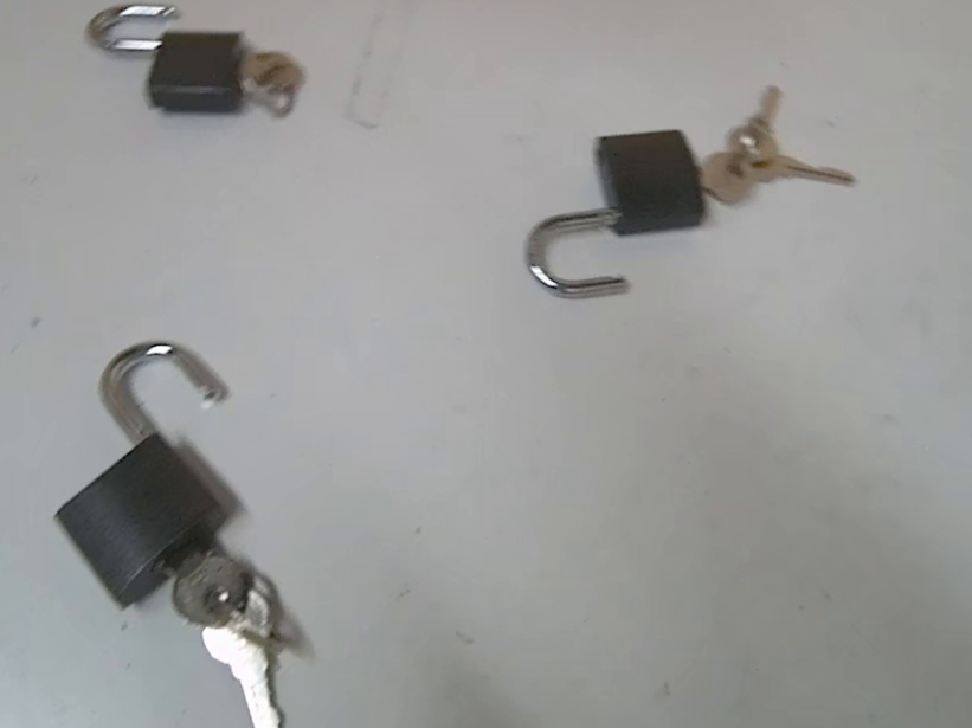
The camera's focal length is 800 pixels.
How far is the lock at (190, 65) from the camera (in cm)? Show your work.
Actual size ≈ 3.1 cm
Edge pixels: (171, 112), (204, 32)
Size in the image = √((204 - 171)² + (112 - 32)²) = 87 px
Depth = focal length × actual size / size in the image = 800 × 3.1 / 87 = 28.5 cm
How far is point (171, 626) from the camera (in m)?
0.193
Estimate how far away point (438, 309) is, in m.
0.238
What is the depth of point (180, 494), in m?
0.197
